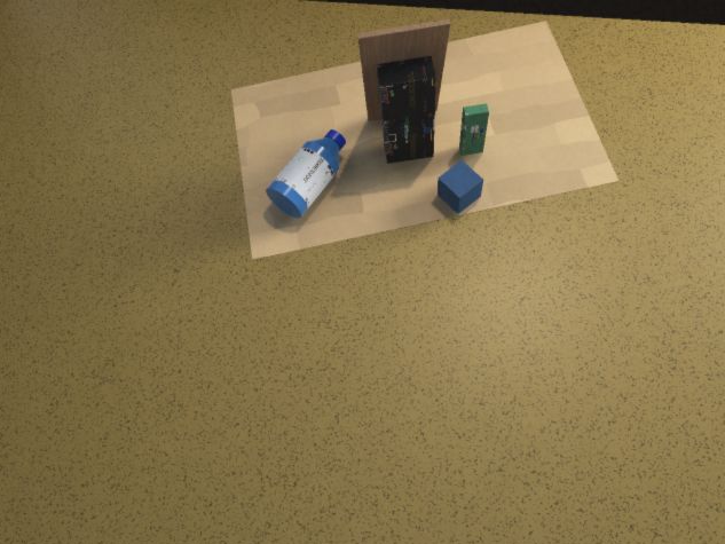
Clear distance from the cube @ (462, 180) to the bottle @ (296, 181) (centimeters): 14.1
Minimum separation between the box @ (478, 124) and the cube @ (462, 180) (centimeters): 3.7
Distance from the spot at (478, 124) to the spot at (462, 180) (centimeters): 7.9
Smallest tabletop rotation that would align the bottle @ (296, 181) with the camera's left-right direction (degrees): 56
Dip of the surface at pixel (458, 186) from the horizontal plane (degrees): 1
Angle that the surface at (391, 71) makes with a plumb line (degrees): 90
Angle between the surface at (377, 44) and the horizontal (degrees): 74
